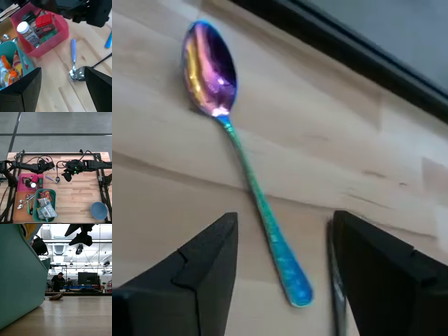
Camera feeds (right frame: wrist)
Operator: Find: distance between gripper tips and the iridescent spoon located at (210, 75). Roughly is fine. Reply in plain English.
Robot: Straight-line range from the fingertips to the iridescent spoon located at (210, 75): 0.11m.
